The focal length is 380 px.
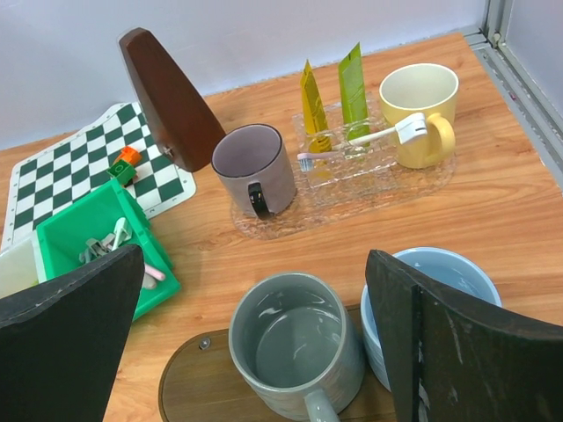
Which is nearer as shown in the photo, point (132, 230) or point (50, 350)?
point (50, 350)

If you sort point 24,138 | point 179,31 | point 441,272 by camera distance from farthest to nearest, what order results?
point 24,138 > point 179,31 > point 441,272

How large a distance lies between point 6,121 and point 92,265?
2.834 feet

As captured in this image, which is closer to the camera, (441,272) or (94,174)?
(441,272)

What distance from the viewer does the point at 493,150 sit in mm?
464

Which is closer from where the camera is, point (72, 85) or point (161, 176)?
point (161, 176)

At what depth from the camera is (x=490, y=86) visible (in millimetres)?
532

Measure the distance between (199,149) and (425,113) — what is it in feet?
1.064

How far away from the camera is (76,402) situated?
0.095 metres

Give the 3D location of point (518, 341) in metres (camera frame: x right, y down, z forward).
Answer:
(0.037, 0.021, 0.060)

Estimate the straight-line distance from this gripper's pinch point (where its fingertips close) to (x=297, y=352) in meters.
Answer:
0.230

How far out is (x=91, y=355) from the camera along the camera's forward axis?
0.103m

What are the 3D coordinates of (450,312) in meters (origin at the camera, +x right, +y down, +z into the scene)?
(0.037, 0.022, 0.083)

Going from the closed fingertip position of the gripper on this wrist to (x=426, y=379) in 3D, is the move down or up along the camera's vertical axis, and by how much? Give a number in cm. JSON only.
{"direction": "down", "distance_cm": 2.4}

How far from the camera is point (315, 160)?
40.6 centimetres

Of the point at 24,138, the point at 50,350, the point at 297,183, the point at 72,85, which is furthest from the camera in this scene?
the point at 24,138

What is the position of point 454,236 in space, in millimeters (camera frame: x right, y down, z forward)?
(185, 28, 410)

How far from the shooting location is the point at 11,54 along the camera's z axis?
660mm

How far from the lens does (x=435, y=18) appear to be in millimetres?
641

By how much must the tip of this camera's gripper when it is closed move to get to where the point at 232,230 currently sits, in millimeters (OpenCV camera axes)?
(-53, 9, 345)

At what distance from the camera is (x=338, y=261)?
42.8cm

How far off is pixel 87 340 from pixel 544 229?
0.431 metres

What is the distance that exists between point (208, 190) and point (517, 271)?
1.284ft

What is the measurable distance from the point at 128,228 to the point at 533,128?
0.559 metres

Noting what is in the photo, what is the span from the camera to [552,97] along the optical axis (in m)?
0.541

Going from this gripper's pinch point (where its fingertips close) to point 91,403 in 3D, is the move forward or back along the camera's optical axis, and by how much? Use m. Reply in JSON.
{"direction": "back", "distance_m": 0.045}

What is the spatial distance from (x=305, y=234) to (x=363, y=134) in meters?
0.135
